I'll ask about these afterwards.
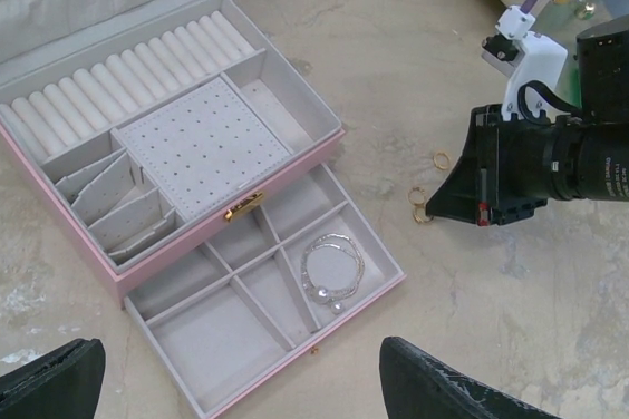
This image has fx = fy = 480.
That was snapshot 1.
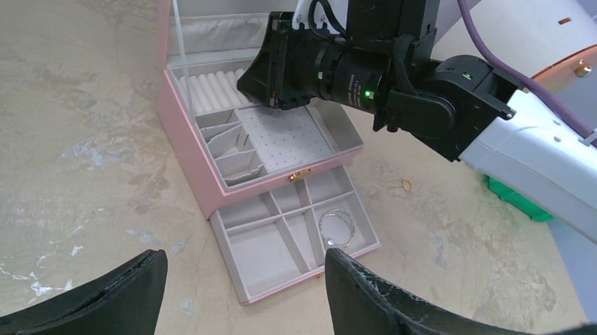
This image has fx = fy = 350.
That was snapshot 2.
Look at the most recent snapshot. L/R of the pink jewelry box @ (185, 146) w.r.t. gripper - Left
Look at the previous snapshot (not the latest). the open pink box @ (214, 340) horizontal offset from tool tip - Left 3.3 cm
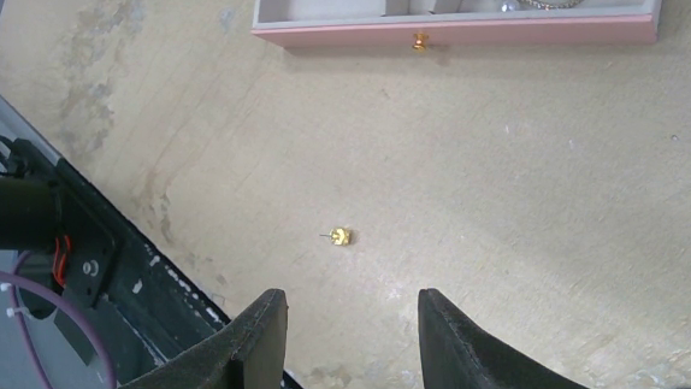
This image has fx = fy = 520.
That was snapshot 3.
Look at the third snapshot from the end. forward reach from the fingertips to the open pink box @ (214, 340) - 14.1 cm
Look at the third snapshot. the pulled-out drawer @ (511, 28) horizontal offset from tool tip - Right 7.4 cm
